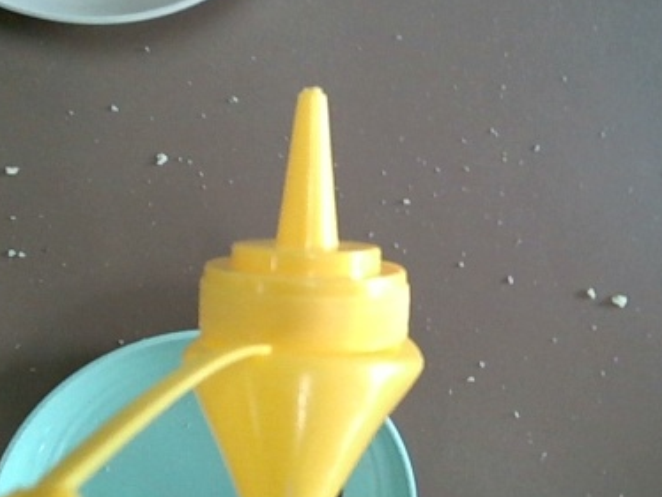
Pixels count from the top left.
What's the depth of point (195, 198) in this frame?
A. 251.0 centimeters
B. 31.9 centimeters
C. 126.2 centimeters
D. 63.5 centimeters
B. 31.9 centimeters
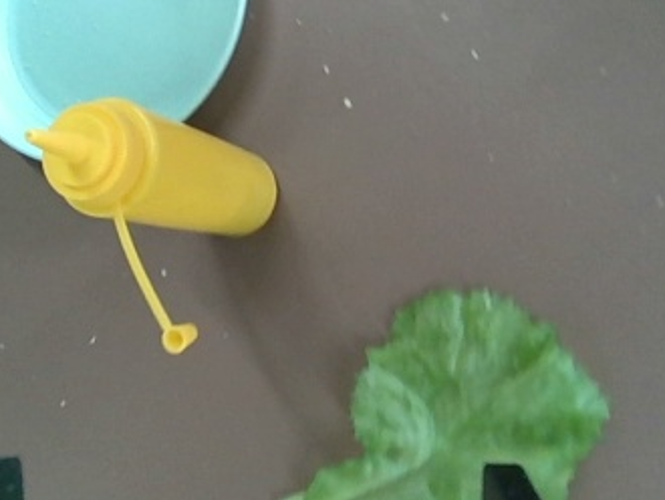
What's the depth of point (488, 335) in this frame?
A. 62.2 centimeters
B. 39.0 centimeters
B. 39.0 centimeters
